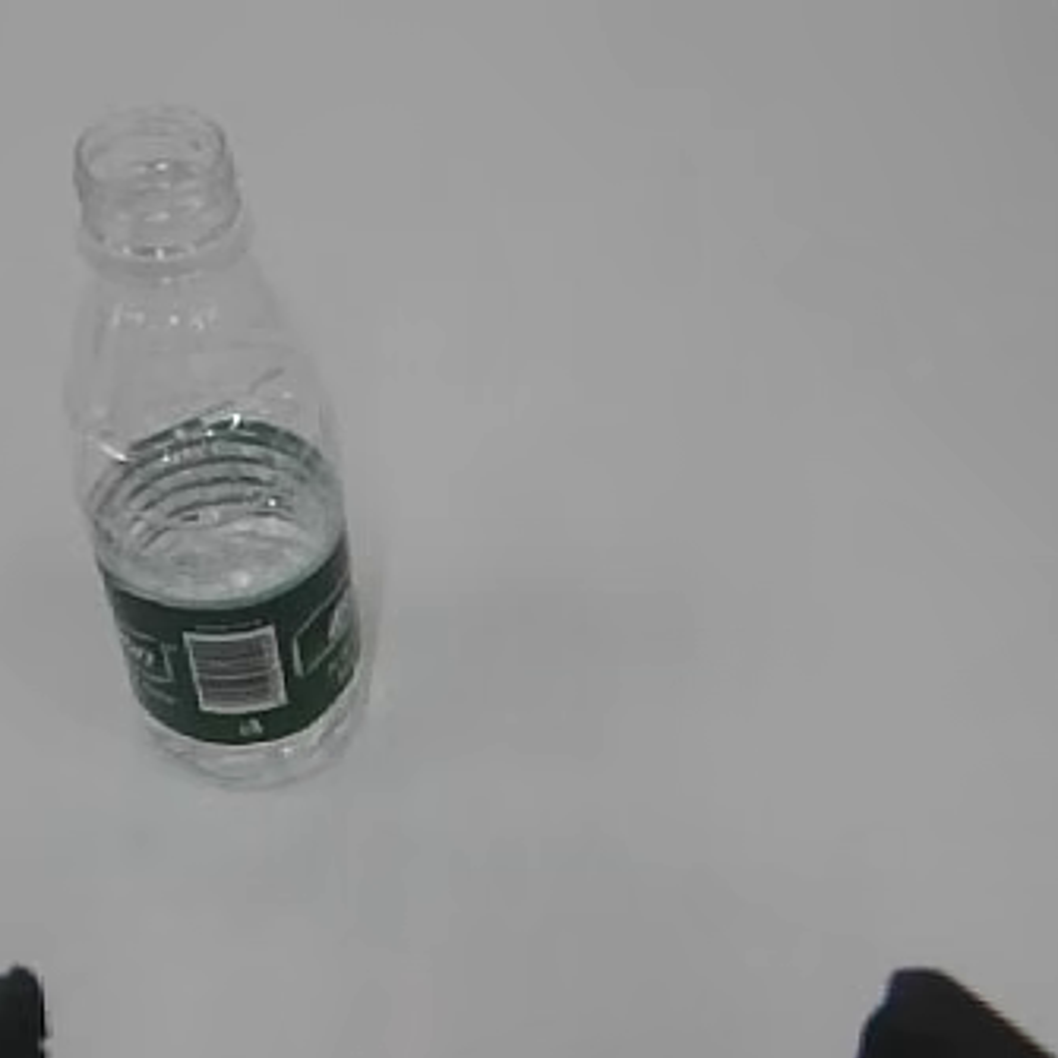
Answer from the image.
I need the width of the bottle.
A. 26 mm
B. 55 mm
B
